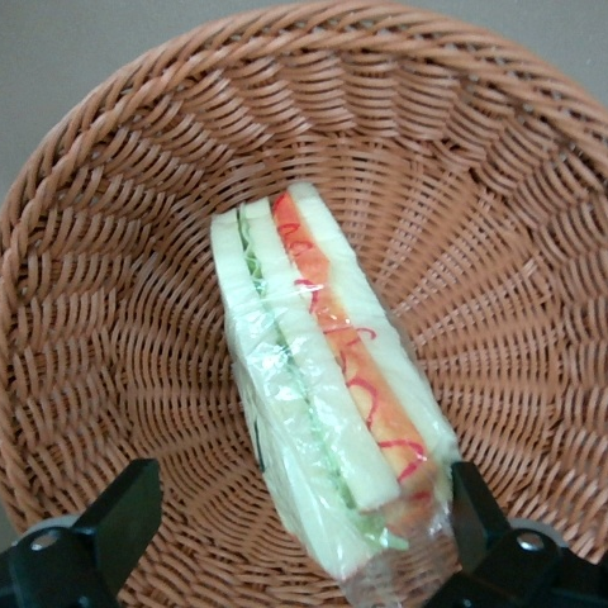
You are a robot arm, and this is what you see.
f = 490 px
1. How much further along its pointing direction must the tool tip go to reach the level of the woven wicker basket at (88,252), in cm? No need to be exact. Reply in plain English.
Along the tool axis, the woven wicker basket at (88,252) sits beyond the tool tip by 6 centimeters.
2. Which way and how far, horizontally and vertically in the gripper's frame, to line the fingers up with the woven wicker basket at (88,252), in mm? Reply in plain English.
The in-plane displacement from the gripper axis to the woven wicker basket at (88,252) amounts to 97 millimeters to the left and 69 millimeters up.
